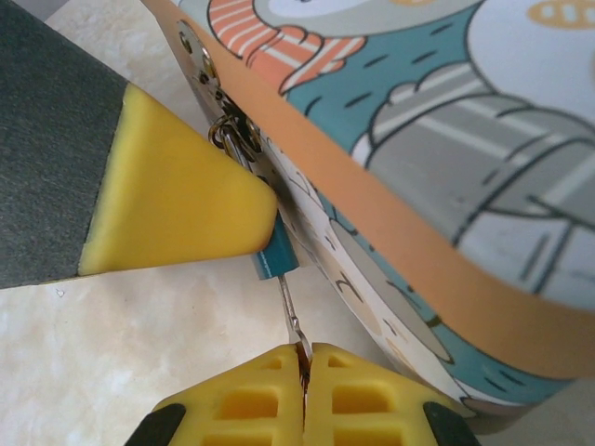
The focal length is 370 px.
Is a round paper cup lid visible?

No

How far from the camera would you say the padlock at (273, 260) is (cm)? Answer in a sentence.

It's about 9.1 cm away.

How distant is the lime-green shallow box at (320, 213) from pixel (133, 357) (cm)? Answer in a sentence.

No lime-green shallow box in view, so I can't say.

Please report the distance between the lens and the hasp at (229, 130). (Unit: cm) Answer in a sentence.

I'd say 9.7 cm.

